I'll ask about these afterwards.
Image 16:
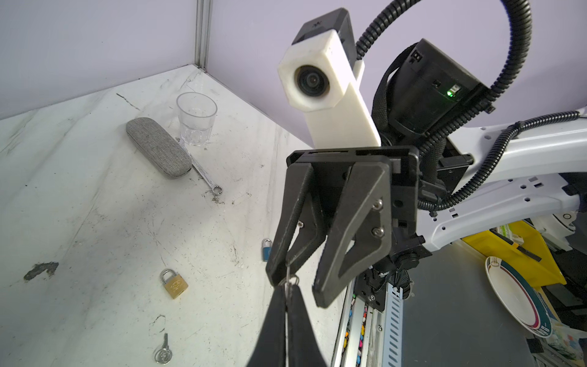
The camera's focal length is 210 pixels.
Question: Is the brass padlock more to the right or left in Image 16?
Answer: left

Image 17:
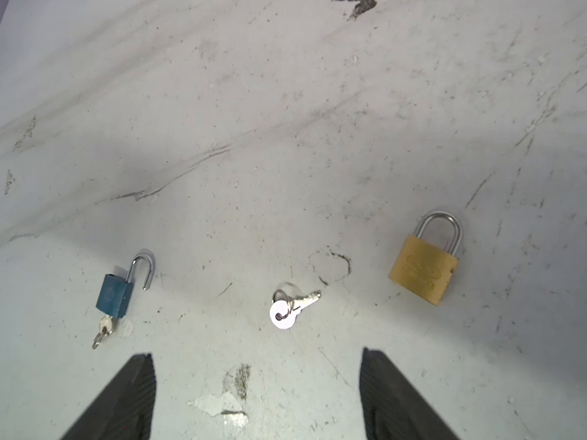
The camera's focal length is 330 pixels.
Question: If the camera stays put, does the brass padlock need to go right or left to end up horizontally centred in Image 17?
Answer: left

